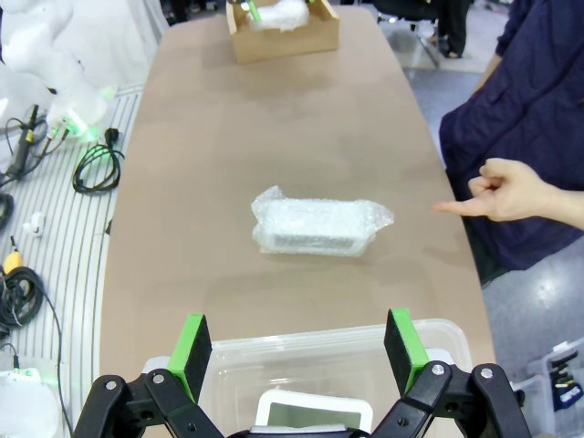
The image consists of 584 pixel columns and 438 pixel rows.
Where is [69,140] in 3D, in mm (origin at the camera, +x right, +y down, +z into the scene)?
(-646, -249, 791)

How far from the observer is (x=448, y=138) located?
0.643 metres

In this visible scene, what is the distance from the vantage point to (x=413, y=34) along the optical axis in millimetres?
2220

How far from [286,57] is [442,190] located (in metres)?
0.456

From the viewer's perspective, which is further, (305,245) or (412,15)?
(412,15)

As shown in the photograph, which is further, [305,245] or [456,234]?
[456,234]

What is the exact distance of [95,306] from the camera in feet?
1.958

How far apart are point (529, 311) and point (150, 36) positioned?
103.96 inches

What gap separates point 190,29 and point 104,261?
0.663m

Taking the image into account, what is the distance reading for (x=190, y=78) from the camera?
69.0 centimetres

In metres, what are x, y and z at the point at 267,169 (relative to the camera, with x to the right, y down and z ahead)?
(-0.043, -0.098, 0.561)

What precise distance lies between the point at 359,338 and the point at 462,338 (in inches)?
4.64

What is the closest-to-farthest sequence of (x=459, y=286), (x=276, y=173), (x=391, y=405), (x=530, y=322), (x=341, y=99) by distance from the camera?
1. (x=391, y=405)
2. (x=459, y=286)
3. (x=276, y=173)
4. (x=341, y=99)
5. (x=530, y=322)

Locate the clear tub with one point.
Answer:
(247,373)

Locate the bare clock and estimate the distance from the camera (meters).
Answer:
[314,411], 0.351 meters

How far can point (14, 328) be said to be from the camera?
55.9 centimetres

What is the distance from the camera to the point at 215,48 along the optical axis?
737 millimetres

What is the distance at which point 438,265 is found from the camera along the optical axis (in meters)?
0.473

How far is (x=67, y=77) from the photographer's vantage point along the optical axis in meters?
0.660
